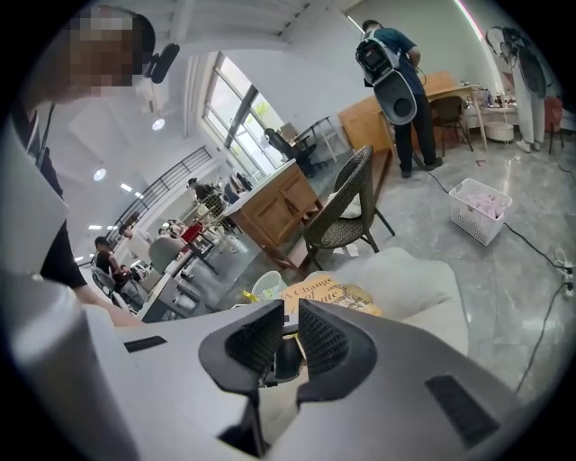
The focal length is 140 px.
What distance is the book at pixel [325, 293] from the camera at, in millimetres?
334 mm
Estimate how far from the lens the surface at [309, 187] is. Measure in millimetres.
1117 mm
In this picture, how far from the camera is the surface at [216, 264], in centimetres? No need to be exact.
198 cm
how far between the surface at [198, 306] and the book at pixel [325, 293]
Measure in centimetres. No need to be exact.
108 cm
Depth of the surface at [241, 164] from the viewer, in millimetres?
5603 mm
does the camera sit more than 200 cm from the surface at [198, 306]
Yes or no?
no
